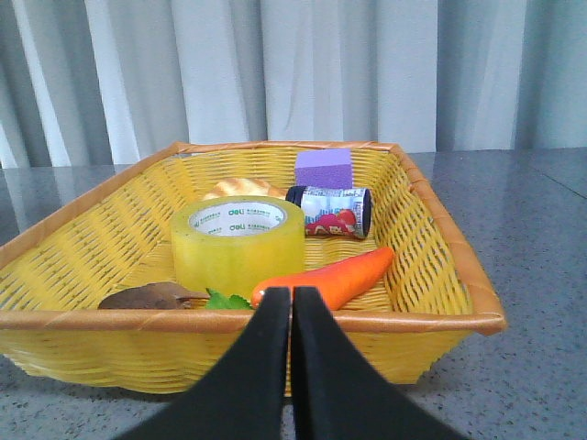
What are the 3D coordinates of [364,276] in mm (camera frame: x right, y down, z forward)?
(53, 48, 325)

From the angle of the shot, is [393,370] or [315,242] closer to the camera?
[393,370]

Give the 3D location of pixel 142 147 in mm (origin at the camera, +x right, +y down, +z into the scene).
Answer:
(-250, -105, 767)

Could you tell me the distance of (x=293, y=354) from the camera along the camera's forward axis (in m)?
0.098

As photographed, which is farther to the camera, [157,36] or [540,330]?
[157,36]

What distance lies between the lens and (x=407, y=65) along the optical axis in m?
0.684

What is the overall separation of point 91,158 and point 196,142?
189 mm

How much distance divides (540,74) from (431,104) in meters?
0.174

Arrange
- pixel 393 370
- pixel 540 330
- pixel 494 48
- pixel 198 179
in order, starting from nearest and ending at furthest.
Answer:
pixel 393 370, pixel 540 330, pixel 198 179, pixel 494 48

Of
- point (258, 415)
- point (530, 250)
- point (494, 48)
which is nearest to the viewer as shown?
point (258, 415)

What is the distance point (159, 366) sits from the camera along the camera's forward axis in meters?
0.232

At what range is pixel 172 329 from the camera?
0.203m

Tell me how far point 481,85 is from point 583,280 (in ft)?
1.323

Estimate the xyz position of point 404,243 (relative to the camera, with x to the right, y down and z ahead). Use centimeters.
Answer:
(9.1, 2.7, 35.9)

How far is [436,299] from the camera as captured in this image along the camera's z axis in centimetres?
26.3

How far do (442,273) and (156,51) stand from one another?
608 millimetres

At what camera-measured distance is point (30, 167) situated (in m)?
0.756

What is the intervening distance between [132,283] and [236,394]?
32.7 centimetres

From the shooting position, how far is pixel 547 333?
304 mm

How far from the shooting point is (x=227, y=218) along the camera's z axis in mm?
408

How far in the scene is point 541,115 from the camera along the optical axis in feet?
2.386

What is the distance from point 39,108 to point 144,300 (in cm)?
58.3

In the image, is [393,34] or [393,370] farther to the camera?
[393,34]
